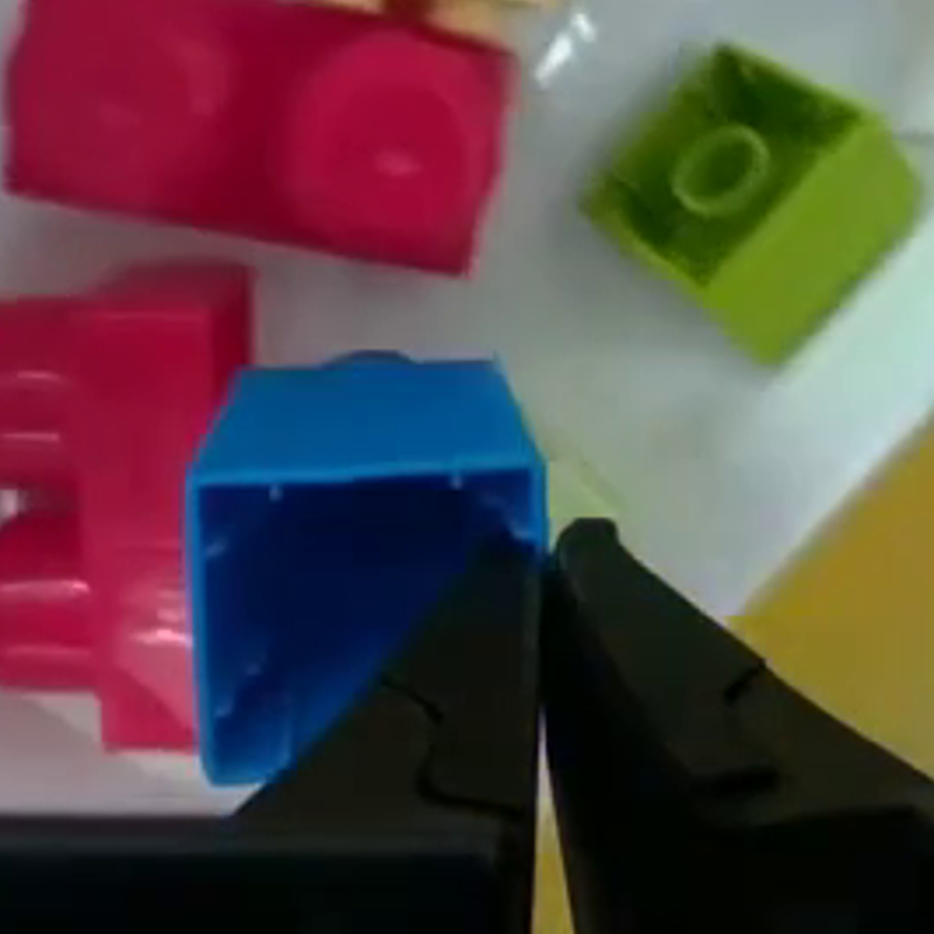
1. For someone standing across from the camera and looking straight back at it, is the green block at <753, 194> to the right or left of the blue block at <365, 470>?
left
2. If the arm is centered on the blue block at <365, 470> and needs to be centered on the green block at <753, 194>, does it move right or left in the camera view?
right
